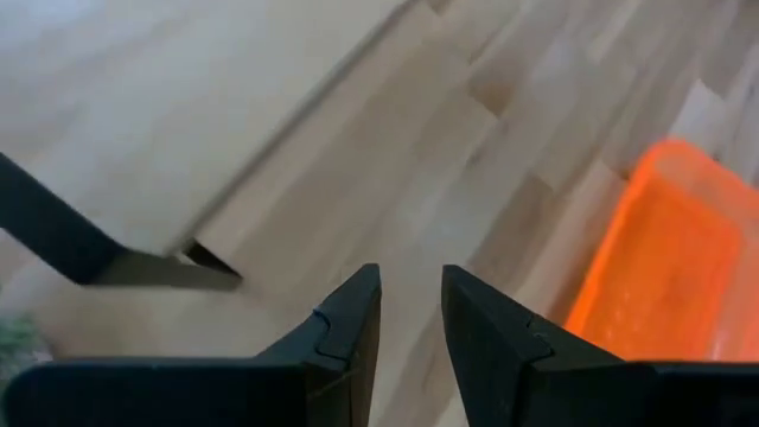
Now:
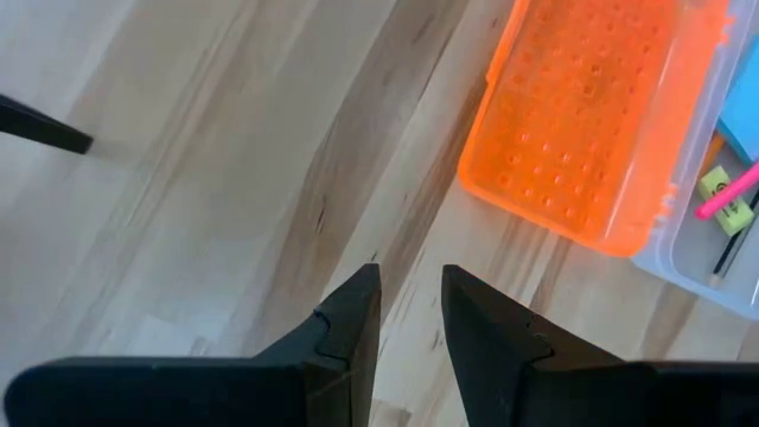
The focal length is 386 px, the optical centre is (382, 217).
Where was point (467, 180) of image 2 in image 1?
hidden
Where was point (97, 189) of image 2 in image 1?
[237, 325]
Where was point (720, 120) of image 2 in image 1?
out of view
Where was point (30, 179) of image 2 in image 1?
[184, 308]
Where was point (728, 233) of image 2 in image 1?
out of view
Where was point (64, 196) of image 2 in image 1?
[207, 327]
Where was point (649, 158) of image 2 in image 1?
hidden
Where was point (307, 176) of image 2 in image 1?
[417, 340]
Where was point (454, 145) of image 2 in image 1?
hidden
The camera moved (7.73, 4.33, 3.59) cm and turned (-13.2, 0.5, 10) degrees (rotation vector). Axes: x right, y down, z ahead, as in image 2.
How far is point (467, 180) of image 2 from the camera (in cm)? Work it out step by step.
In image 1: hidden, so can't triangulate
Depth ≈ 25.3 cm
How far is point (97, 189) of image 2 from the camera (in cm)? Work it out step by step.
In image 1: (237, 325)
Lens distortion: small
Without the rotation = (237, 325) rotated by (13.2, -0.5, -10) degrees = (252, 257)
Disparity in x = 252 − 97 = 155 px
Pixels from centre = 252 − 382 = -130 px
Depth = (focal length × move right − pixels from centre × move ahead) / disparity = (386 × 7.73 − (-130) × 3.59) / 155 = (2983.78 − (-466.7)) / 155 = 3450.48 / 155 = 22.3 cm
